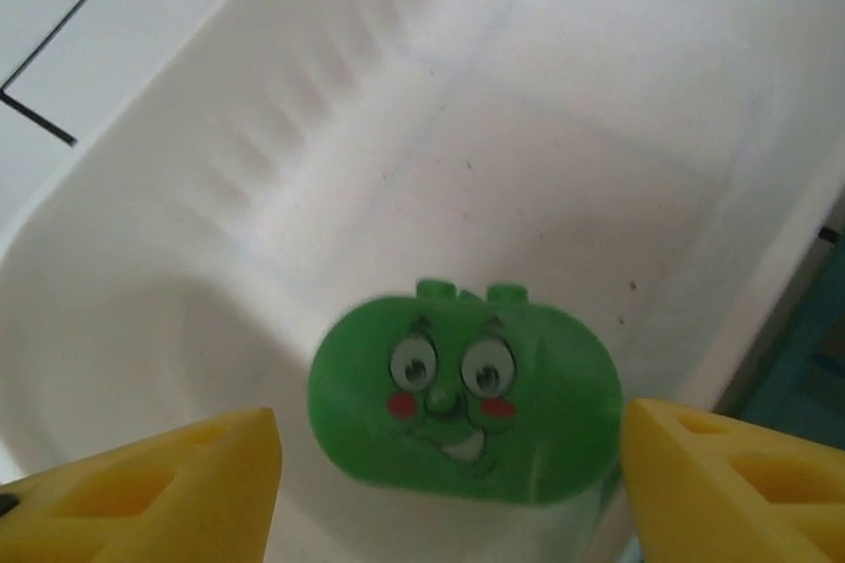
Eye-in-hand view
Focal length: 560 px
Input: Suppose a fan blew on the dark teal tray at pixel (832,352) from the side that faces the centre of the picture. Which way would it get pushed, left or right?
Options: right | left
Output: right
Input: If this photo were rotated 180 degrees, which side would the white tray at pixel (577,95) be on, right or left?
Options: left | right
Output: left
